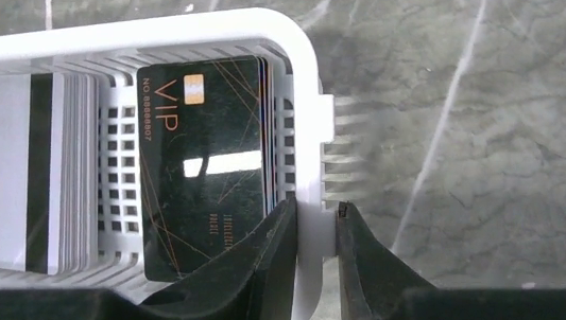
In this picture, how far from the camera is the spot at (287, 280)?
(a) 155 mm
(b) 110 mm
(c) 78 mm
(b)
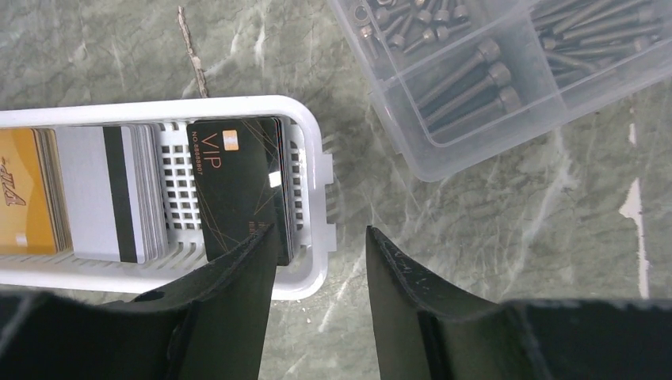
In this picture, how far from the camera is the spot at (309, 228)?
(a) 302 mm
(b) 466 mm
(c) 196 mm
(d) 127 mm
(c)
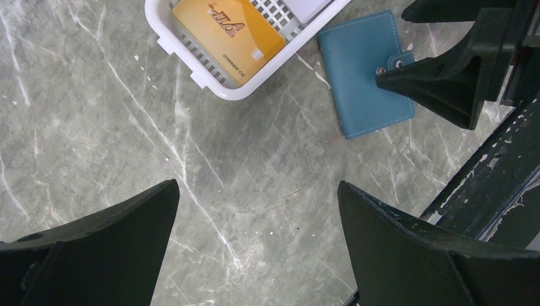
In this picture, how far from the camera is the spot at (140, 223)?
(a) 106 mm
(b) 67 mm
(a)
